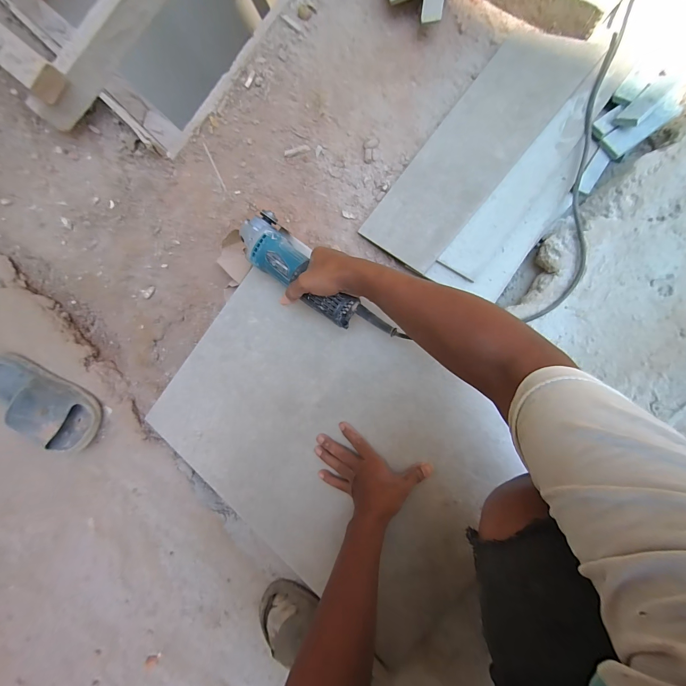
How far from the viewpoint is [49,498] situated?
0.607 m

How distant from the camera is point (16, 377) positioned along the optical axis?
1.981 feet

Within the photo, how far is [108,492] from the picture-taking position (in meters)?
0.583

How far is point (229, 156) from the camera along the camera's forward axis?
24.03 inches

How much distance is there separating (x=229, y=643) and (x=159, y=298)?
2.191 ft

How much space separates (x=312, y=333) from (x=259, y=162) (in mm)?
370

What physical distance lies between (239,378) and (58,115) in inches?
23.37

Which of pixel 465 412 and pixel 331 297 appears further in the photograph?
pixel 465 412

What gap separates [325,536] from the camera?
0.499 metres

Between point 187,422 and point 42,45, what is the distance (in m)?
0.837

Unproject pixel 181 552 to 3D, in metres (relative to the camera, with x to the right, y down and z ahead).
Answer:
(-0.305, 0.394, 0.570)

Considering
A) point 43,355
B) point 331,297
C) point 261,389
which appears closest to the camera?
point 331,297

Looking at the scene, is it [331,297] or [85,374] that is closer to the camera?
[331,297]

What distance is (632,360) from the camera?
435 millimetres

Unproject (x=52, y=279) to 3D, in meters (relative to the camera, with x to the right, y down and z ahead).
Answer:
(-0.620, -0.135, 0.647)

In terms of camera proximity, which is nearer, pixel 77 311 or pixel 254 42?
pixel 254 42

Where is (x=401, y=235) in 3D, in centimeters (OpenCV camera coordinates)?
(10.1, -18.6, 52.3)

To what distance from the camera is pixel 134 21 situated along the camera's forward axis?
558 millimetres

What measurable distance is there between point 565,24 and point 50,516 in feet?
4.207

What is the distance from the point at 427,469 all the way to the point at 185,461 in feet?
1.441

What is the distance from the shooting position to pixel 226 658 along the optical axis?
0.549 meters

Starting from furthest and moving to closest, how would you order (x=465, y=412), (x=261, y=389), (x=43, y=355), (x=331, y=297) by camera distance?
1. (x=43, y=355)
2. (x=261, y=389)
3. (x=465, y=412)
4. (x=331, y=297)

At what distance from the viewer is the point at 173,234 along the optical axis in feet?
2.038
